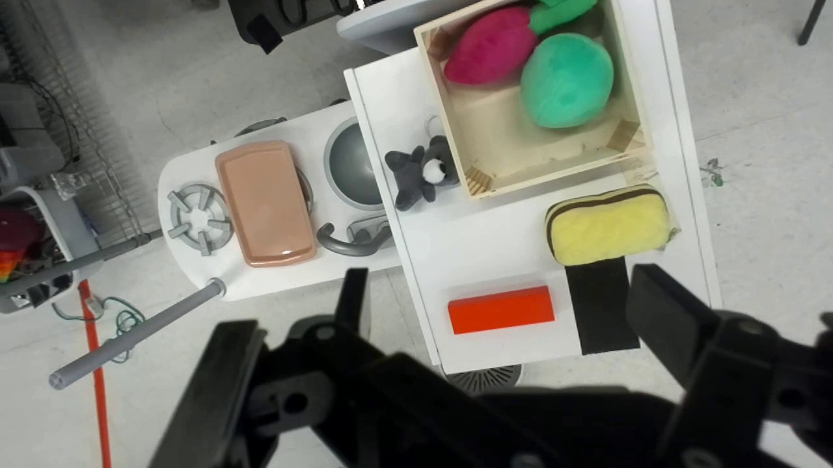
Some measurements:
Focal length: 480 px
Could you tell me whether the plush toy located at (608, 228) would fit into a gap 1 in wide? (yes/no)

no

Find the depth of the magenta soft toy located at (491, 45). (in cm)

33.5 cm

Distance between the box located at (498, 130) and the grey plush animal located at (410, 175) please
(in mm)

83 mm

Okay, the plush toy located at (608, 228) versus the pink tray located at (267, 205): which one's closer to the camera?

the plush toy

